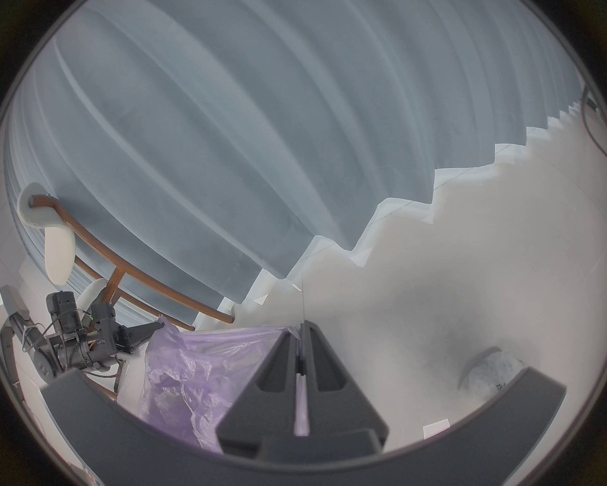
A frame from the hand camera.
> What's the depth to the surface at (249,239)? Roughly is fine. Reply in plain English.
The surface at (249,239) sits 36cm from the camera.
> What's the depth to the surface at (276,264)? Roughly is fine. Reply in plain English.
The surface at (276,264) sits 41cm from the camera.
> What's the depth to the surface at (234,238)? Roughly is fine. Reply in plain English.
The surface at (234,238) sits 34cm from the camera.
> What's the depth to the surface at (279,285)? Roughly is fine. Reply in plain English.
The surface at (279,285) sits 48cm from the camera.
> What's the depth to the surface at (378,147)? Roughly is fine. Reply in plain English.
The surface at (378,147) sits 29cm from the camera.
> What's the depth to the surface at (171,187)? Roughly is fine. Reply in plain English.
The surface at (171,187) sits 25cm from the camera.
